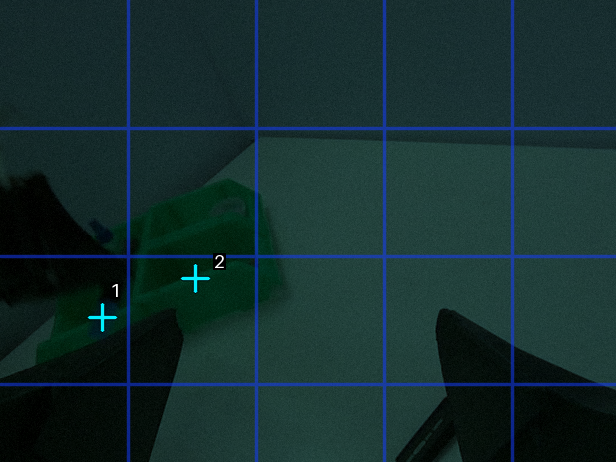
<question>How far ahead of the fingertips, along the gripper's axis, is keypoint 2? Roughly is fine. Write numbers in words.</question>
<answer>twenty-six centimetres</answer>
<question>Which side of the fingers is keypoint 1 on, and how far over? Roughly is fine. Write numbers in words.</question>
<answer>nineteen centimetres to the left</answer>
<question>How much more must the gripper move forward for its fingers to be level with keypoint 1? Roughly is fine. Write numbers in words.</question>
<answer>fourteen centimetres</answer>
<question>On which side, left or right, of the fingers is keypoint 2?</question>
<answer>left</answer>
